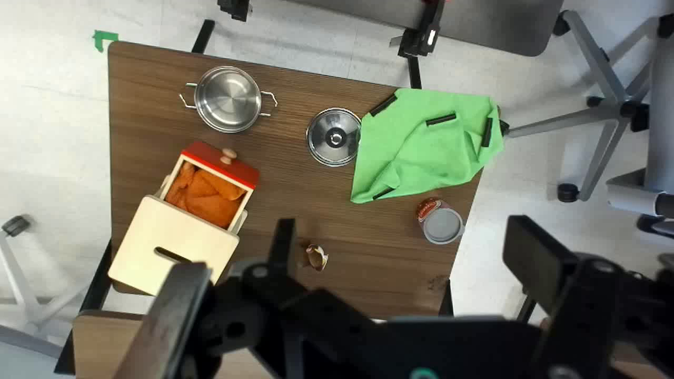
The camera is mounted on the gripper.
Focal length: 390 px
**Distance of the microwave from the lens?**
No microwave in view

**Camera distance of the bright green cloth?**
0.62 m

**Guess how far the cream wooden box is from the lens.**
0.57 m

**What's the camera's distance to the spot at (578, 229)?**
1.50 m

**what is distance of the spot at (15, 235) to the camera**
1.31 m

